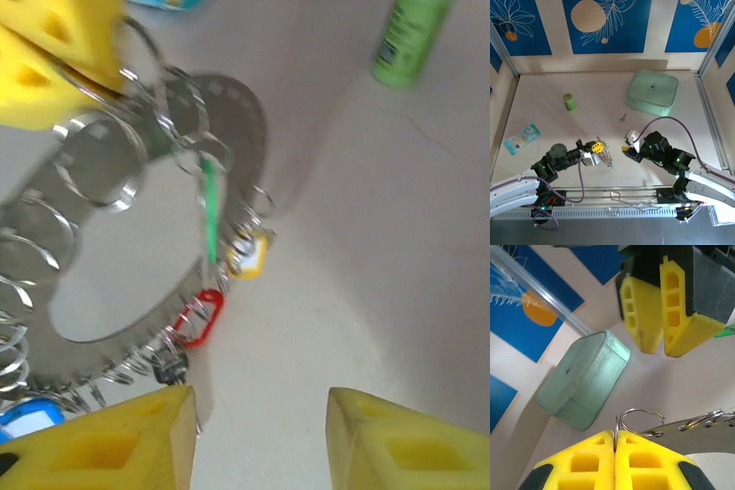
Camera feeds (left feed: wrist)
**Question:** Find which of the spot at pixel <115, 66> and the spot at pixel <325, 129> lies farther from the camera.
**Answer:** The spot at pixel <325, 129>.

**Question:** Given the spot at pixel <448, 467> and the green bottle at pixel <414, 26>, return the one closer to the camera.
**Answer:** The spot at pixel <448, 467>.

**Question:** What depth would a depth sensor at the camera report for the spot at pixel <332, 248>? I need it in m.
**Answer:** 0.32 meters.

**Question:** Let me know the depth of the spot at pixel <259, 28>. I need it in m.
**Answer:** 0.48 meters.

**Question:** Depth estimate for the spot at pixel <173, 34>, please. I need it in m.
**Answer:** 0.46 meters.

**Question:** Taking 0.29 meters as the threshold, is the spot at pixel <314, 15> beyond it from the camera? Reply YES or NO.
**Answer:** YES.

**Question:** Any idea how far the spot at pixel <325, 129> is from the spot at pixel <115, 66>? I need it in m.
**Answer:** 0.31 meters.

